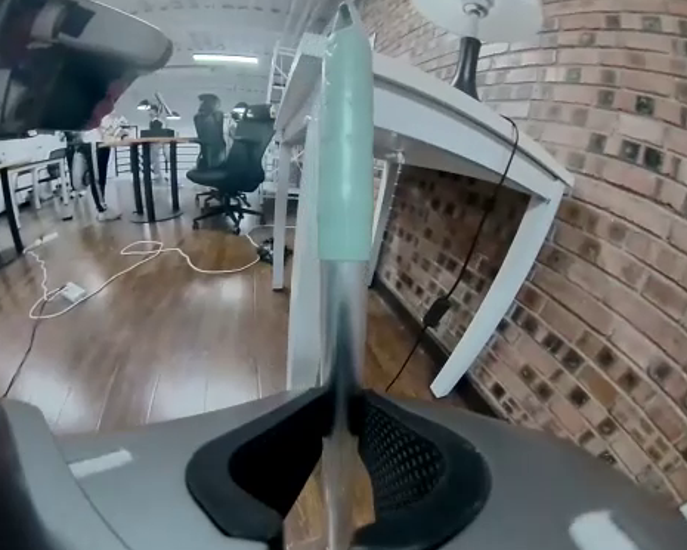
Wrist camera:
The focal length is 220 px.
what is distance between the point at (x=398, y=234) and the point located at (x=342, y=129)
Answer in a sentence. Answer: My estimate is 1013 millimetres.
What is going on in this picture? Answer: A gripper holds a metal tool with a mint green handle in an office-like room with a brick wall, white table, dark office chairs and cables across a wooden floor.
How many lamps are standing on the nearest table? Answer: There is one lamp on it.
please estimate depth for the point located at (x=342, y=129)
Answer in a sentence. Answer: I'd estimate 90 millimetres.
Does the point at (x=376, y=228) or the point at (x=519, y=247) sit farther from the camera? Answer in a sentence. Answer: The point at (x=376, y=228) lies farther out.
